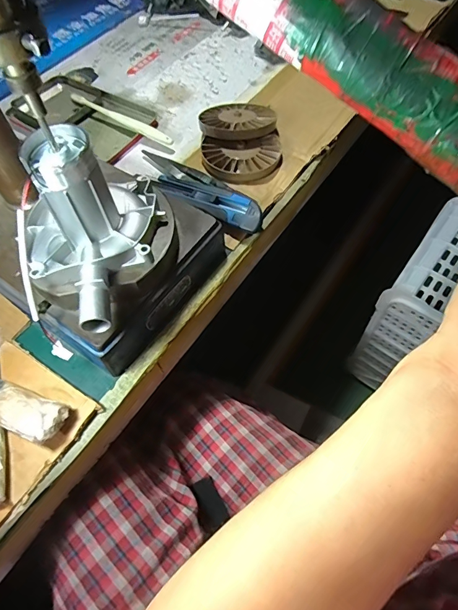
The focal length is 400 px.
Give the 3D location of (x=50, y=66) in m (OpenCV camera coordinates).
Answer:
(-0.282, -0.377, 0.631)

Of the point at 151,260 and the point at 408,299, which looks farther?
the point at 408,299

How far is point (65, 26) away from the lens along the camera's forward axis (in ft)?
2.214

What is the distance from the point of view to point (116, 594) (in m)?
0.348

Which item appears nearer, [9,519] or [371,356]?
[9,519]

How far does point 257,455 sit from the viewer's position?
459 millimetres

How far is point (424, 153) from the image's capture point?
0.555 ft

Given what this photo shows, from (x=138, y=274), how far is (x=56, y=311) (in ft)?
0.268

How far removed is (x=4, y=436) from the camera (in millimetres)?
332

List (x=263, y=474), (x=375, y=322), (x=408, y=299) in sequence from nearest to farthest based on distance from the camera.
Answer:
(x=263, y=474), (x=408, y=299), (x=375, y=322)

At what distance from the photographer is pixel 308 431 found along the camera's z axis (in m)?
1.001

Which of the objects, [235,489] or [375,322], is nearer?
[235,489]

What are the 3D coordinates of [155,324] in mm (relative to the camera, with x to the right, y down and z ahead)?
(-70, 19, 380)

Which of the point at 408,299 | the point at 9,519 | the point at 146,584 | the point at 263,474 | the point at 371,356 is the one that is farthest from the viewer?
the point at 371,356

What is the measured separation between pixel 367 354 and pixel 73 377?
2.505 feet

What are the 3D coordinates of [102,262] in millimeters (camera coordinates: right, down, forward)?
(-104, -35, 328)

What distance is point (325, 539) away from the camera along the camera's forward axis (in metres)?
0.164

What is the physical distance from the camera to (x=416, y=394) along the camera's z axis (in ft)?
0.569

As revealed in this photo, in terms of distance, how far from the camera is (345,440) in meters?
0.182

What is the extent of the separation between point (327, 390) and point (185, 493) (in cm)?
63.6

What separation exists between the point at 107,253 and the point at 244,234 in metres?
0.160

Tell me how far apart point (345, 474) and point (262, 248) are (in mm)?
322

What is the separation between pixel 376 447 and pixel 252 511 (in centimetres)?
6.5
